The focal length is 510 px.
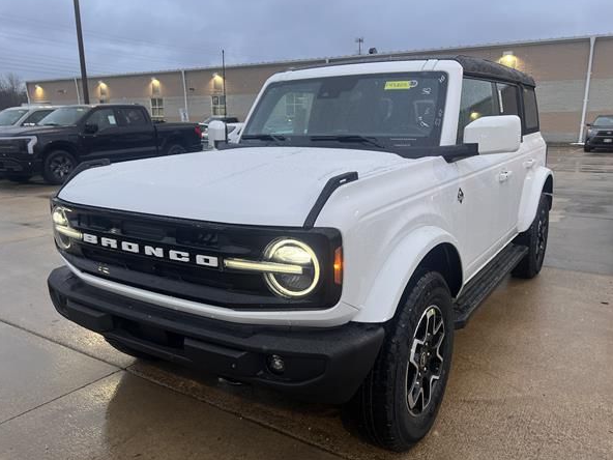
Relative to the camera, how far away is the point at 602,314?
4.15 meters

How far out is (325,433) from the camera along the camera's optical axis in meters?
2.66

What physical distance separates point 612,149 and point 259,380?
2398cm

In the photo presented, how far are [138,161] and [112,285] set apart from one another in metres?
1.00

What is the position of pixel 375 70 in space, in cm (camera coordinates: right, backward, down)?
(46, -344, -106)

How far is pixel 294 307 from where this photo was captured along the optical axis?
197 cm

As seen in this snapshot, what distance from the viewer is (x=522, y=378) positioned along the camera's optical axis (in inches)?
124

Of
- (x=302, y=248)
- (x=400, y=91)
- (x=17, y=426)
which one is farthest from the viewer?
(x=400, y=91)

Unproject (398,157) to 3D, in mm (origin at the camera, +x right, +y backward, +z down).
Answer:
(492, -2754, -386)

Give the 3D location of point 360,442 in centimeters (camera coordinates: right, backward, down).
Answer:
(27, -257, 107)

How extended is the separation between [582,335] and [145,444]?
3101mm

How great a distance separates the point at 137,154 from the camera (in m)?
12.7

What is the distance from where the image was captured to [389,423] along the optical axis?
2270 mm

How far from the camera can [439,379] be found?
2666 mm

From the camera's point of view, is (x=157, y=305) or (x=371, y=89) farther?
(x=371, y=89)

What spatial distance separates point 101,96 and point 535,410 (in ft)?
159

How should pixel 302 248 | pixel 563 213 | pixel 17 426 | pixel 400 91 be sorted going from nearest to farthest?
1. pixel 302 248
2. pixel 17 426
3. pixel 400 91
4. pixel 563 213

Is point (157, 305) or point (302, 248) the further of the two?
point (157, 305)

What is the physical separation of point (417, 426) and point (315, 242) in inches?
46.7

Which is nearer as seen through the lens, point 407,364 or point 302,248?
point 302,248

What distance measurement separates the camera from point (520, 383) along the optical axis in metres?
3.09

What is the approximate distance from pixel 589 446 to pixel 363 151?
1.89m

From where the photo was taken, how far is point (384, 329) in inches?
83.6
